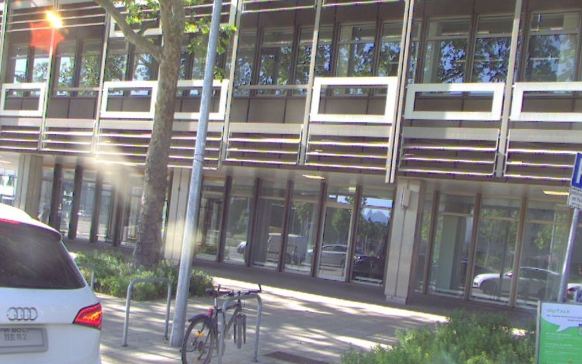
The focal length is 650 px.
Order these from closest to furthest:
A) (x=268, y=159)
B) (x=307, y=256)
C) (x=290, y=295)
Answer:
(x=290, y=295) < (x=268, y=159) < (x=307, y=256)

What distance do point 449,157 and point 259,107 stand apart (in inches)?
241

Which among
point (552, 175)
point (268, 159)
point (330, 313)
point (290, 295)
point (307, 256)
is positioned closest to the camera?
point (330, 313)

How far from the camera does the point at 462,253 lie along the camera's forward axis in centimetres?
2093

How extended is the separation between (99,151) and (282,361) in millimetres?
14089

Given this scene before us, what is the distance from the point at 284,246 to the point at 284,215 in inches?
40.2

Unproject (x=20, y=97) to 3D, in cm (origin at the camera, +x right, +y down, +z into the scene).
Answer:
(-1128, -338, 2696)

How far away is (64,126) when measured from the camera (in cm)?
2143

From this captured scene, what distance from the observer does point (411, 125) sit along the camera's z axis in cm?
1715

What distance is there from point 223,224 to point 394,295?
26.3 ft

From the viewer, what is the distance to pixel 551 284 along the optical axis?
60.6 ft

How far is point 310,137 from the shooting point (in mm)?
17351

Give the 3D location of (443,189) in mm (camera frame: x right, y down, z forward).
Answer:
(4378, 230, 19086)

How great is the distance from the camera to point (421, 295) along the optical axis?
769 inches

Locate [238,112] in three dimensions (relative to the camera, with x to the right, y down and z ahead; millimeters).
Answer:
(-1575, -1970, 19612)

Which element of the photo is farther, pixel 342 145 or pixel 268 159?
pixel 268 159

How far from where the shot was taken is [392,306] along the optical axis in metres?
16.6

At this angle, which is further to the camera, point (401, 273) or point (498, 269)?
point (498, 269)

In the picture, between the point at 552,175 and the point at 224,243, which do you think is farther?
the point at 224,243

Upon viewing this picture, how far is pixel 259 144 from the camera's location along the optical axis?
19.2 m

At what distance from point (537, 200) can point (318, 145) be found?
653 centimetres

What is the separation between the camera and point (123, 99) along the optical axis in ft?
71.5

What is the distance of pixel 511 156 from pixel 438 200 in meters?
4.08
